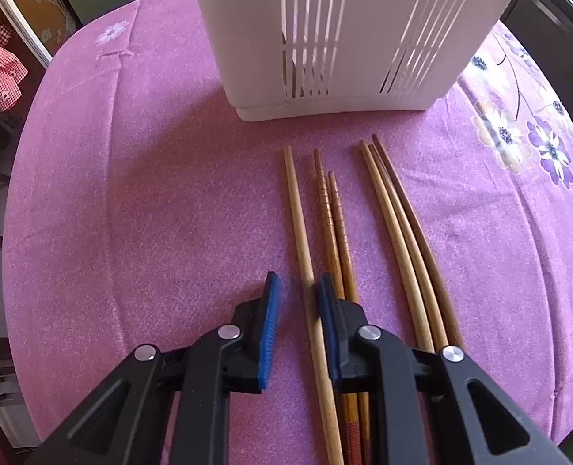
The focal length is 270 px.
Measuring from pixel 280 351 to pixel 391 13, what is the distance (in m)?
0.160

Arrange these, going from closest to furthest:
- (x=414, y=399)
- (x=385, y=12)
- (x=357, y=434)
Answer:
1. (x=414, y=399)
2. (x=385, y=12)
3. (x=357, y=434)

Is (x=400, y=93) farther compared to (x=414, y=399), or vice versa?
(x=400, y=93)

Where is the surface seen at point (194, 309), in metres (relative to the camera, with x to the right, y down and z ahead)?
(-0.047, 0.040, 0.130)

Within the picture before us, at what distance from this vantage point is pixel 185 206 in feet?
0.466

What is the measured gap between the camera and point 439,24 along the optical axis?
7.9 cm

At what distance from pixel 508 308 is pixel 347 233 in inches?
4.71

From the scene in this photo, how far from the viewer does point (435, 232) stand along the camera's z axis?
5.35 inches

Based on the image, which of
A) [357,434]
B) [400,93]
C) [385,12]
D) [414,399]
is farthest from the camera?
[400,93]

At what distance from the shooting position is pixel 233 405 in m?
0.119

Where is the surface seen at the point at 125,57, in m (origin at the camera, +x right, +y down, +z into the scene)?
(-0.148, -0.153, 0.175)

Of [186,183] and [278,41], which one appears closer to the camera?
[278,41]

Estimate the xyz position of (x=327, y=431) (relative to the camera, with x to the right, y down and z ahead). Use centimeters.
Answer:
(2.0, 10.3, 11.2)

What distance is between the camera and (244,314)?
97mm

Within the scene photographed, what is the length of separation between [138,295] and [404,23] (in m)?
0.185

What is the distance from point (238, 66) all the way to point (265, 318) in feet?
0.345

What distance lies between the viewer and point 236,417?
0.384ft

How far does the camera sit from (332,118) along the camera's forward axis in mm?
152

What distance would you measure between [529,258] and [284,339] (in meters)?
0.169

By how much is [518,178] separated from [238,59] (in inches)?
7.85

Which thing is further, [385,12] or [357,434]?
[357,434]

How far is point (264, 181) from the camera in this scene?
14.4cm

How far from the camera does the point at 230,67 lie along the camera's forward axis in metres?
0.104
